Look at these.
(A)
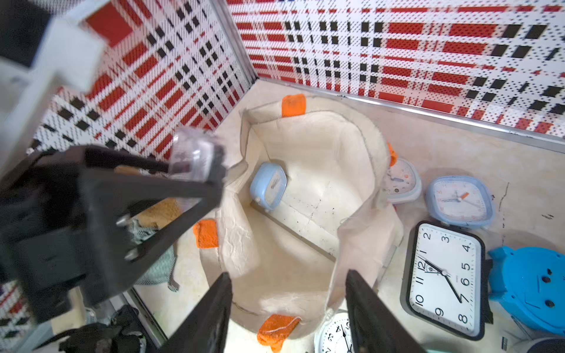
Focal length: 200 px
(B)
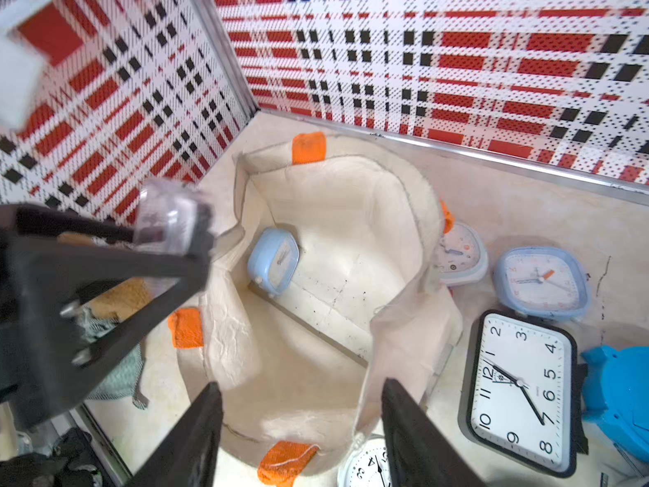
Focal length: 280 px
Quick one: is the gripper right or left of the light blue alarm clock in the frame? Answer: left
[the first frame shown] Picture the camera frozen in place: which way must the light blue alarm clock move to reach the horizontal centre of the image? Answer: left
